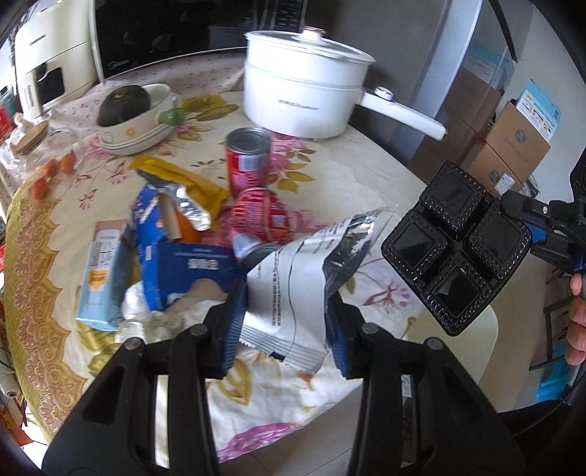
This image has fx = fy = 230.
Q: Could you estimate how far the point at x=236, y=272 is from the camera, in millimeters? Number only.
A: 213
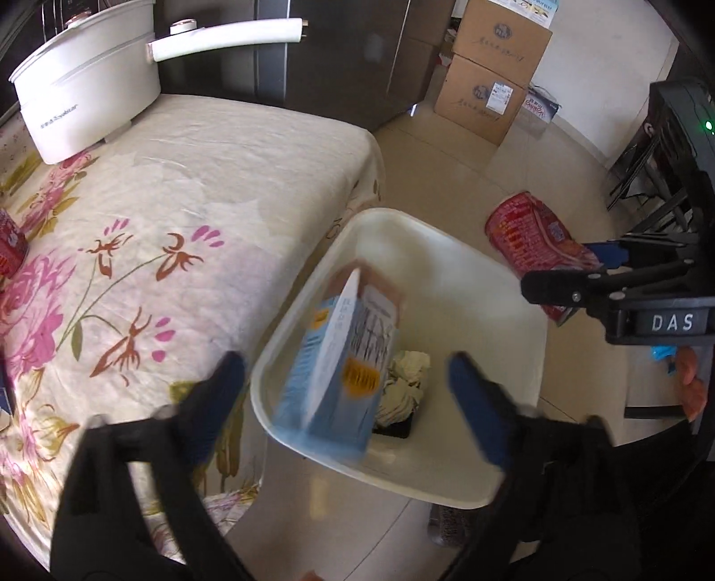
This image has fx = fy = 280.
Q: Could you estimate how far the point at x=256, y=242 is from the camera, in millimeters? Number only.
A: 157
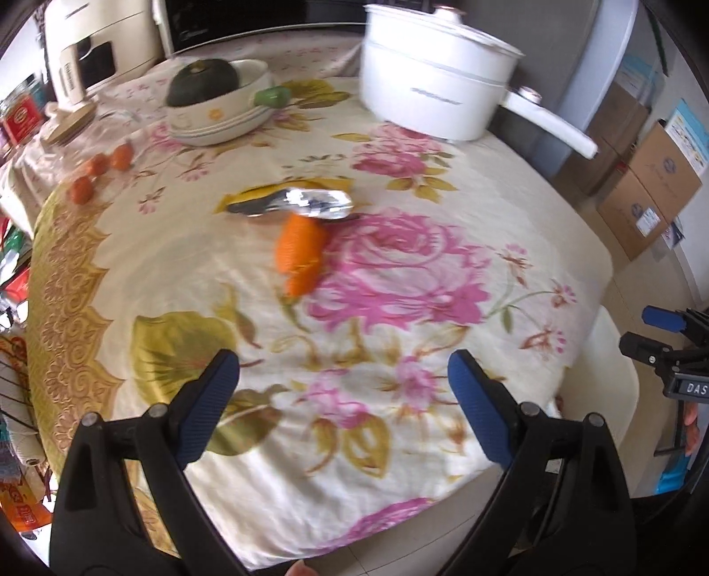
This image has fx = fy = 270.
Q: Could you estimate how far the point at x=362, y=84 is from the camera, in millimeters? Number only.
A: 331
